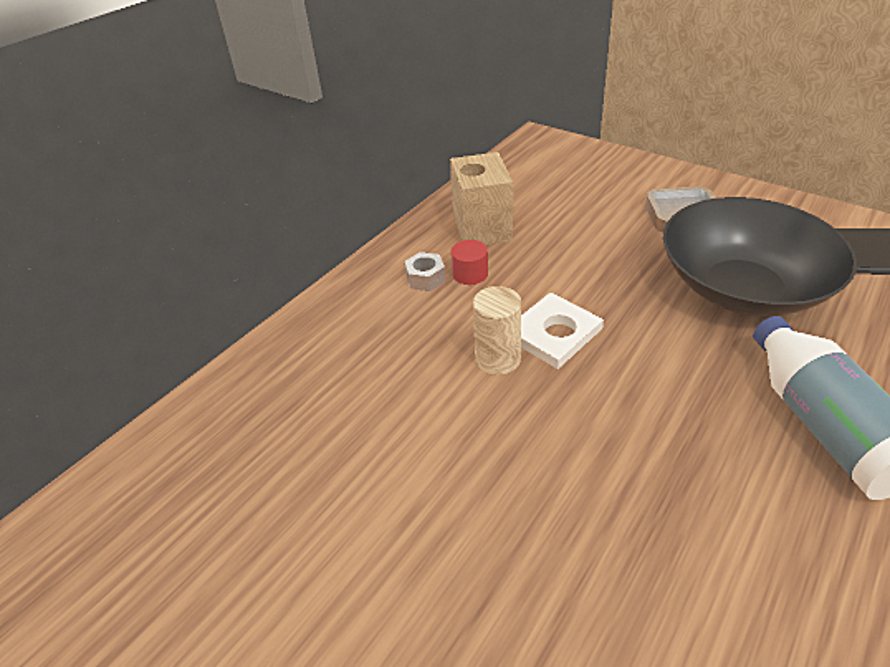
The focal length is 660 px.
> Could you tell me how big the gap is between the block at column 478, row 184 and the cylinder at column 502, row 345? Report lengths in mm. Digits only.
157
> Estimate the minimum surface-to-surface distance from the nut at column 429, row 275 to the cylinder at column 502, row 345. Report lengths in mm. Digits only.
101
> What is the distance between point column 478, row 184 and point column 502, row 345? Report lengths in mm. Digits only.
209
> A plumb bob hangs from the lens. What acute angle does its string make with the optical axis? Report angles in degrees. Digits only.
47
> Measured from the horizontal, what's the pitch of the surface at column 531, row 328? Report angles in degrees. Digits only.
0
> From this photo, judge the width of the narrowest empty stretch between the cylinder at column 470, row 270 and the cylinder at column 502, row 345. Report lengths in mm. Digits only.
91
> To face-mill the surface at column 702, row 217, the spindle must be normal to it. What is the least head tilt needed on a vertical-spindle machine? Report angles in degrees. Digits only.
59
